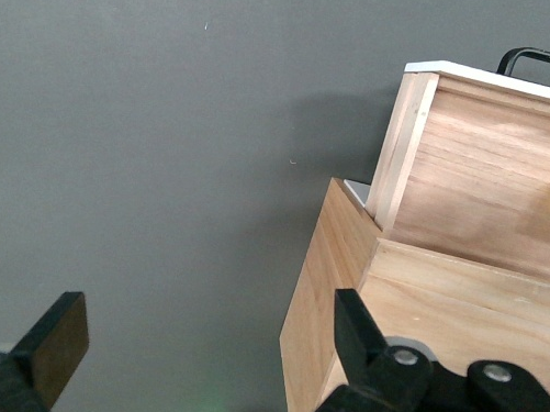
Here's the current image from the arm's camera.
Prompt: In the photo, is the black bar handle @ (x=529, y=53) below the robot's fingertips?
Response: no

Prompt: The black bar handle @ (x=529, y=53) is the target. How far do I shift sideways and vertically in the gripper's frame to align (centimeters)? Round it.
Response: right 28 centimeters, then up 14 centimeters

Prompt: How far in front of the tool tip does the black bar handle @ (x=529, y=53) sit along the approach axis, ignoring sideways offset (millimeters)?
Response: 242 millimeters

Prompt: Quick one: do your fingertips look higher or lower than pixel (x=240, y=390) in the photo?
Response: higher

